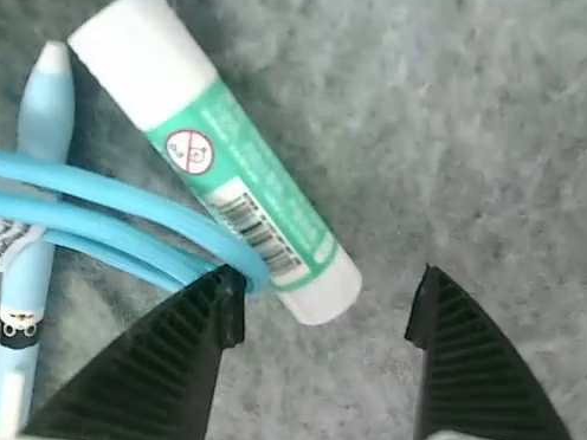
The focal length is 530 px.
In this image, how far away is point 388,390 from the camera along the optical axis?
0.161 m

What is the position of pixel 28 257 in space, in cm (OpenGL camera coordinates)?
(-6.3, -0.9, -12.8)

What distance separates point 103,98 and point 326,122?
0.167 feet

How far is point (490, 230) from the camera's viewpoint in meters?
0.136

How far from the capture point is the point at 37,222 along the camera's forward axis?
0.353 ft

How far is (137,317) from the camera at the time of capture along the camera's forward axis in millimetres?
149

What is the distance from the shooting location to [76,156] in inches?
4.99

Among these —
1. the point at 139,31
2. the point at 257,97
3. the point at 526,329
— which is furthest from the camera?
the point at 526,329

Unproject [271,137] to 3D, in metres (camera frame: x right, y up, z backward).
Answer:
(-0.005, 0.019, -0.124)

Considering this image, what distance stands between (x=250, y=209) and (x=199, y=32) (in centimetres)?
4.0

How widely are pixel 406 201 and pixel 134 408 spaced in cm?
7.8

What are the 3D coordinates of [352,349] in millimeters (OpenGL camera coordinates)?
(17, -37, -154)

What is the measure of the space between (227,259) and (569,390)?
4.46 inches

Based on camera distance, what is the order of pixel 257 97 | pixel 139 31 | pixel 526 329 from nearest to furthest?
pixel 139 31 → pixel 257 97 → pixel 526 329

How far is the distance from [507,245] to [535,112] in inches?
1.37

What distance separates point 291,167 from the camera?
12.8 cm

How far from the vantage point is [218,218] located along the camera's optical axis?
0.116 metres

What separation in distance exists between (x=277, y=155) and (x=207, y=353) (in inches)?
1.91

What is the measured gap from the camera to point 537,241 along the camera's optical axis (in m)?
0.137

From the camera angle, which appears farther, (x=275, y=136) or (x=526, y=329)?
(x=526, y=329)

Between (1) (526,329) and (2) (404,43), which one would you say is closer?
(2) (404,43)

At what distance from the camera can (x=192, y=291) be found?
11.4 cm
